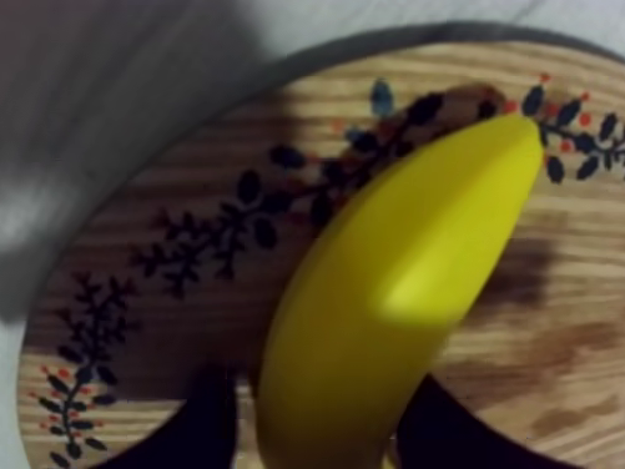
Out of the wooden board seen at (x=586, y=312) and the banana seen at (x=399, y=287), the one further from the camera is the wooden board.
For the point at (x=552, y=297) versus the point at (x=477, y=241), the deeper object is the point at (x=552, y=297).
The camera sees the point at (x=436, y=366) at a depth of 13.9 centimetres.
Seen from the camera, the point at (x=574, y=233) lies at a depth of 12.1 centimetres.
